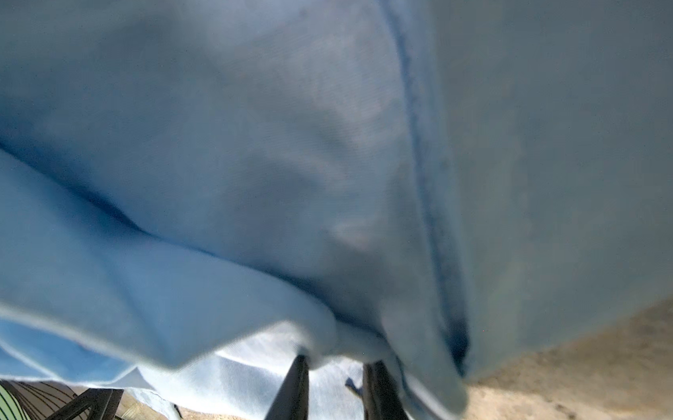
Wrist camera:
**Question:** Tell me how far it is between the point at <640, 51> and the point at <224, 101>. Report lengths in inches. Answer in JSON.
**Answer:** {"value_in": 2.7}

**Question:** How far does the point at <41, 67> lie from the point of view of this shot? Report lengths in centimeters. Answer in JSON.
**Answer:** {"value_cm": 6.4}

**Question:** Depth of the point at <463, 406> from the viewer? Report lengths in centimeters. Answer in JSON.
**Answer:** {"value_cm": 8.0}

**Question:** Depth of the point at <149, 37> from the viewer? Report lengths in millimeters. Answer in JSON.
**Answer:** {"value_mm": 56}

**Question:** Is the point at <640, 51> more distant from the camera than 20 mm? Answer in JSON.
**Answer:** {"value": true}

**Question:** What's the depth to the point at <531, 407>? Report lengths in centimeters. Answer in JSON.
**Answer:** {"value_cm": 7.5}

